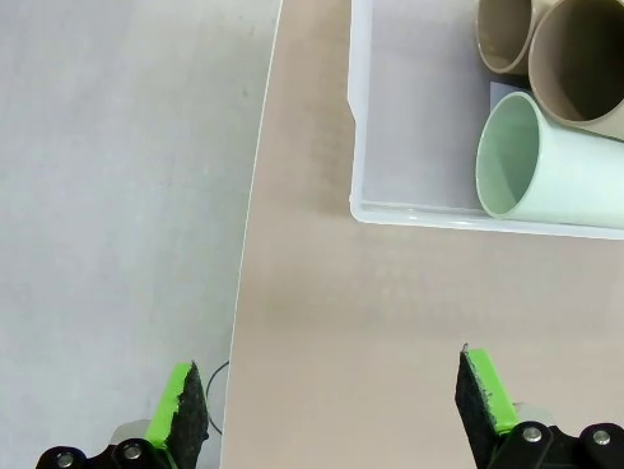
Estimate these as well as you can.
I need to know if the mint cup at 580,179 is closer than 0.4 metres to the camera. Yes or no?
yes

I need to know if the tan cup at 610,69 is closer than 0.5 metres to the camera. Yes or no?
yes

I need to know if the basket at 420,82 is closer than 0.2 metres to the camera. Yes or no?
no

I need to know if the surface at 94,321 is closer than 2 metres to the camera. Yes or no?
yes

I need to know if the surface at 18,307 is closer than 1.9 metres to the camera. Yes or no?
yes

